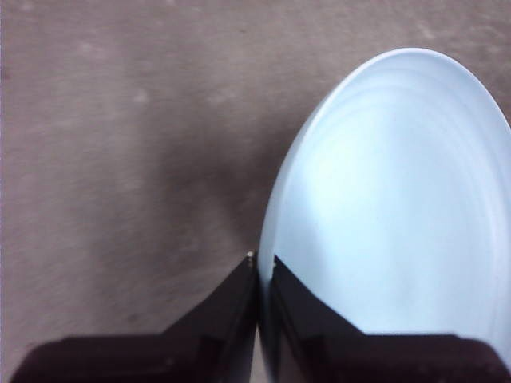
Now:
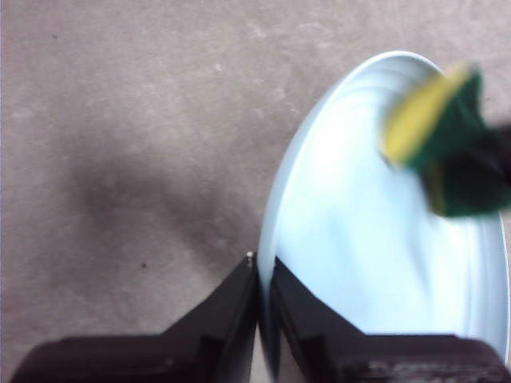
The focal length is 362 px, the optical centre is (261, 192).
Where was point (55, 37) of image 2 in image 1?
[243, 32]
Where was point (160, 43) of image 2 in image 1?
[333, 41]
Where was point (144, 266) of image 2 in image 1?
hidden
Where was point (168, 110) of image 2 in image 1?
hidden
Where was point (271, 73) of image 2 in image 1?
hidden
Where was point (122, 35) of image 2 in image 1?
[299, 32]
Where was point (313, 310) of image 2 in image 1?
on the gripper
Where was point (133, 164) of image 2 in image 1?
hidden
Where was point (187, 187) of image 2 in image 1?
hidden
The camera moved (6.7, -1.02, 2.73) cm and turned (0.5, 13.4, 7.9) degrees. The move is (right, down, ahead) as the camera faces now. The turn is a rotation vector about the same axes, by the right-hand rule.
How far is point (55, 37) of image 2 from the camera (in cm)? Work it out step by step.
In image 1: (243, 32)
Lens distortion: small
Without the rotation = (243, 32) rotated by (-0.5, -13.4, -7.9) degrees = (133, 38)
Parallax in x = 133 - 55 = 78 px
Pixels from centre = 133 - 261 = -128 px
Depth = (focal length · move right - pixels from centre · move ahead) / parallax = (362 · 6.7 - (-128) · 2.73) / 78 = (2425.4 - (-349.44)) / 78 = 2774.84 / 78 = 35.6 cm
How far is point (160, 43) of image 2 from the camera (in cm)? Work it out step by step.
In image 1: (333, 41)
Lens distortion: small
Without the rotation = (333, 41) rotated by (-0.5, -13.4, -7.9) degrees = (227, 44)
Parallax in x = 227 - 160 = 67 px
Pixels from centre = 227 - 261 = -34 px
Depth = (focal length · move right - pixels from centre · move ahead) / parallax = (362 · 6.7 - (-34) · 2.73) / 67 = (2425.4 - (-92.82)) / 67 = 2518.22 / 67 = 37.6 cm
